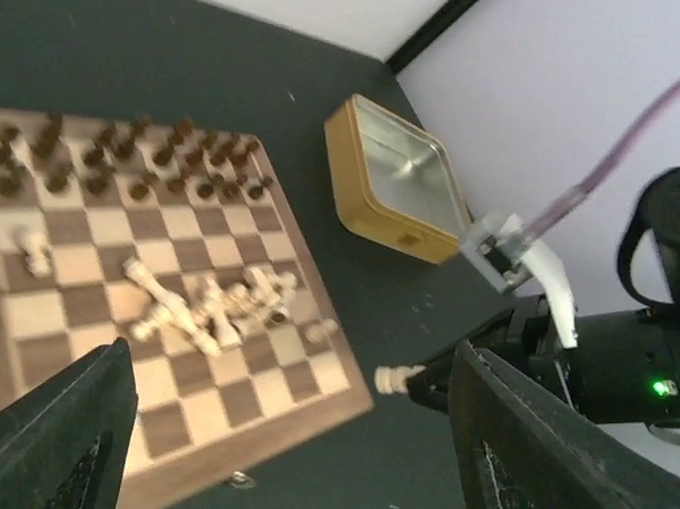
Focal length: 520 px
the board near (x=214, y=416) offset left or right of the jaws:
left 5.6 cm
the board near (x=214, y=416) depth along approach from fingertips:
17.9 cm
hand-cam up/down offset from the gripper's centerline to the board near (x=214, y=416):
down 21.6 cm
